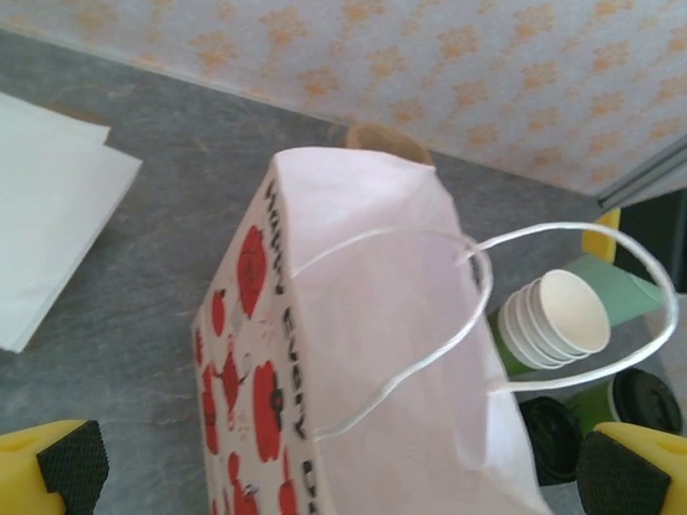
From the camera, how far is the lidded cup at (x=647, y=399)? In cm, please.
52.3 cm.
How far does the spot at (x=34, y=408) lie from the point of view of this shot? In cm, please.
37.9 cm.
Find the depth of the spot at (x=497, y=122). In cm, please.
76.8 cm.
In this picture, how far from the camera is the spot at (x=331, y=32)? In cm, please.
60.6 cm.
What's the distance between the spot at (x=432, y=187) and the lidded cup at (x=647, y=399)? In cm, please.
40.1 cm.
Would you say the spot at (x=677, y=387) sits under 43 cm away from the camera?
No.
